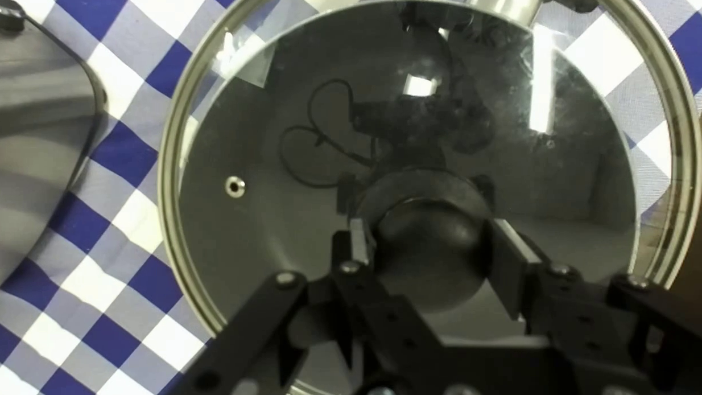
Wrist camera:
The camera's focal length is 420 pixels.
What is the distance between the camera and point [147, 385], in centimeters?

39.7

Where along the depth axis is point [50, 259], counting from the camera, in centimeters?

37.0

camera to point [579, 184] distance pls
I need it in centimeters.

19.5

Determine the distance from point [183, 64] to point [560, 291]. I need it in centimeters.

30.0

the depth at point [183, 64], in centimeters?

31.5

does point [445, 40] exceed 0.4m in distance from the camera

No.

